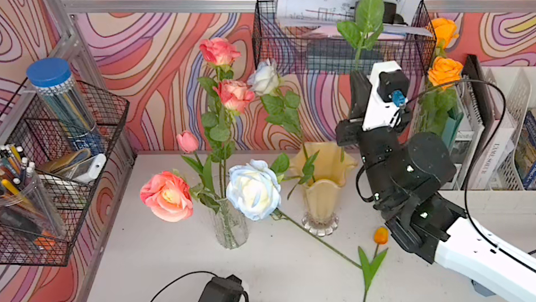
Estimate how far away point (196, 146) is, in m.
0.827
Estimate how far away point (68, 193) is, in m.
0.732
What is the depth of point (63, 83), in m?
0.718
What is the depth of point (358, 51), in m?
0.604
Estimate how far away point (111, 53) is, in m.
1.015
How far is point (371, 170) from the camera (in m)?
0.567
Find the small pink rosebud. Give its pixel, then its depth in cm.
(189, 143), 82.1 cm
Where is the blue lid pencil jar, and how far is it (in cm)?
(54, 80), 70.8 cm
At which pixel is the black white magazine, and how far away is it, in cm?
(477, 88), 94.1 cm
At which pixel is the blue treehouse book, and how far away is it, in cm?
(534, 150), 102.4 cm
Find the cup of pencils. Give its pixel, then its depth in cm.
(12, 189), 60.0 cm
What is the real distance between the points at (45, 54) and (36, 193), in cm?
38.2
